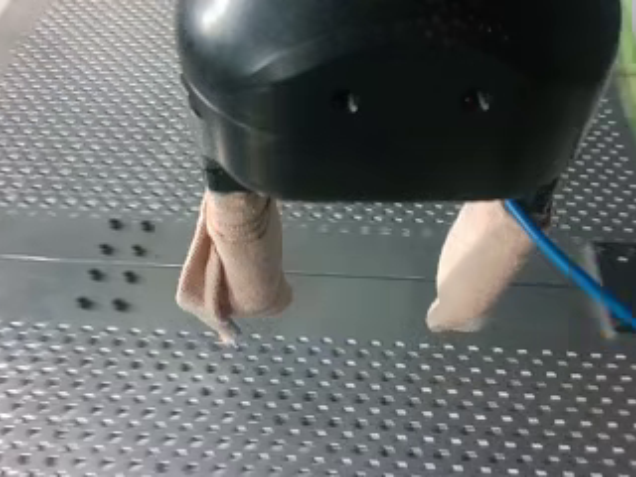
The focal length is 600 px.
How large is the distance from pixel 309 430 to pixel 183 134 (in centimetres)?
36.3

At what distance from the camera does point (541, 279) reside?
0.54 meters

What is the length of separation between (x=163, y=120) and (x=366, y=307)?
0.33 metres

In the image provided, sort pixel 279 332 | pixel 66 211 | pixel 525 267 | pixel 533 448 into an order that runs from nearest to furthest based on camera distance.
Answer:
pixel 533 448 → pixel 279 332 → pixel 525 267 → pixel 66 211

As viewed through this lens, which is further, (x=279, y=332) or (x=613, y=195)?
(x=613, y=195)

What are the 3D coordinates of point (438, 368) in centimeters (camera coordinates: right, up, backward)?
(9.6, -10.4, -48.0)

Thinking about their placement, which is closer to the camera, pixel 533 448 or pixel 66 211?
pixel 533 448

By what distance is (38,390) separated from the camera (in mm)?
469

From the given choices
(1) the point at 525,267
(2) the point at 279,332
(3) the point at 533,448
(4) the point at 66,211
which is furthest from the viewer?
(4) the point at 66,211

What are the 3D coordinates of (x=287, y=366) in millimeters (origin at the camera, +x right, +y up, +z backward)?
(-25, -103, -481)

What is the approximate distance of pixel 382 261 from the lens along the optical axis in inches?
21.67

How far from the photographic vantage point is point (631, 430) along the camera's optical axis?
44.7cm

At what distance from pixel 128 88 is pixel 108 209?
193 millimetres

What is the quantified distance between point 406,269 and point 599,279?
17.0cm

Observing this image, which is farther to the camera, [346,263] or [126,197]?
[126,197]

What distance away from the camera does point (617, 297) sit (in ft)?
1.69

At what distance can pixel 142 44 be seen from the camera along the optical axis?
772 millimetres

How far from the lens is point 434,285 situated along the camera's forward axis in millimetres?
533

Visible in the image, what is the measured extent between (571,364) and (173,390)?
0.32 m

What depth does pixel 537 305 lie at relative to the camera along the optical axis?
519 millimetres

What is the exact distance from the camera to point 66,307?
1.698 ft

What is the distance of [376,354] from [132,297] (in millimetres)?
216

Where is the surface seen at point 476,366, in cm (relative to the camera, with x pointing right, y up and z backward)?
(12.7, -10.3, -48.2)
